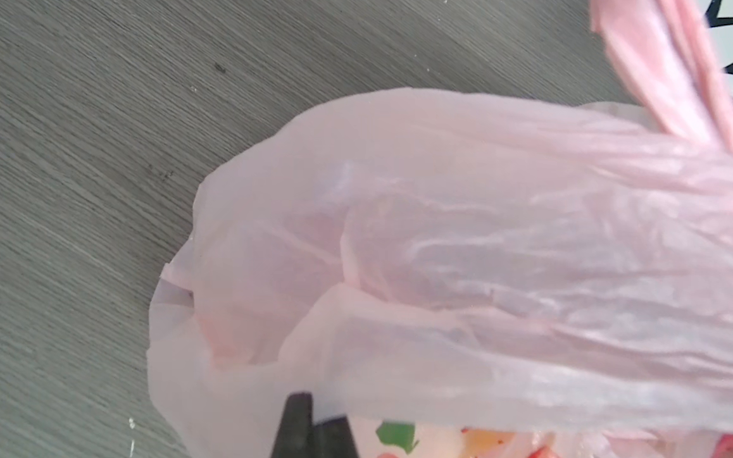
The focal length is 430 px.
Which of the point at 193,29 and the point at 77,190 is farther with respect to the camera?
the point at 193,29

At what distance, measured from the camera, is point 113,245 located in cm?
22.4

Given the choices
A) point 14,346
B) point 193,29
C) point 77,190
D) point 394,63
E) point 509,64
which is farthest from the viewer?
point 509,64

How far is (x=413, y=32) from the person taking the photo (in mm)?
349

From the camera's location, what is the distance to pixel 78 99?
227 millimetres

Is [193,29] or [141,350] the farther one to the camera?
[193,29]

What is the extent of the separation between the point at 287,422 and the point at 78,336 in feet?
0.61

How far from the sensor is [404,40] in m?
0.34

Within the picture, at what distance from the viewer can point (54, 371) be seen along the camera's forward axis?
204 millimetres

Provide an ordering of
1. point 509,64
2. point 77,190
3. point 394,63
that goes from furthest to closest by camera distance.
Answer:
point 509,64, point 394,63, point 77,190

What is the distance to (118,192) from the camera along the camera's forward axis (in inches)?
9.03

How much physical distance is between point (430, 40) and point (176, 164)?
0.760 feet

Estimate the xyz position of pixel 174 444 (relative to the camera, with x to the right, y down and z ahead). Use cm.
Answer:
(-10.2, 10.5, 22.4)

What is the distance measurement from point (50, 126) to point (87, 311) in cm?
10.2

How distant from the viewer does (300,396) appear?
3.61 inches

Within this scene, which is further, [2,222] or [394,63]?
[394,63]

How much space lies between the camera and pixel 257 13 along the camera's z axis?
289 mm

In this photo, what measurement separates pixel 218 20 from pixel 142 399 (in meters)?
0.23

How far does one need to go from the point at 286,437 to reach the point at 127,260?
19.0 cm

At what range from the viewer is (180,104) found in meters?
0.25

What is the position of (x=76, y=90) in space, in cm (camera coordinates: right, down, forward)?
(-17.5, -7.8, 22.8)

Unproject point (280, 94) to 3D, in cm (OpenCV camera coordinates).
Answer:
(-6.1, -8.9, 28.6)

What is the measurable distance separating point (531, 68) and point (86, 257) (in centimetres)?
38.6
